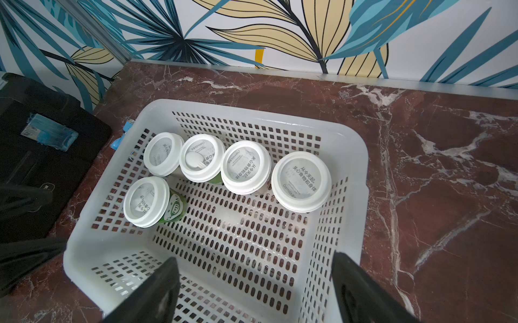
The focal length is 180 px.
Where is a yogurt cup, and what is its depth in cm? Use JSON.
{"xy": [301, 176], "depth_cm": 22.4}
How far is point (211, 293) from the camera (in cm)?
26.0
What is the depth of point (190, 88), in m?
0.465
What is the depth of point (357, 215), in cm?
17.1
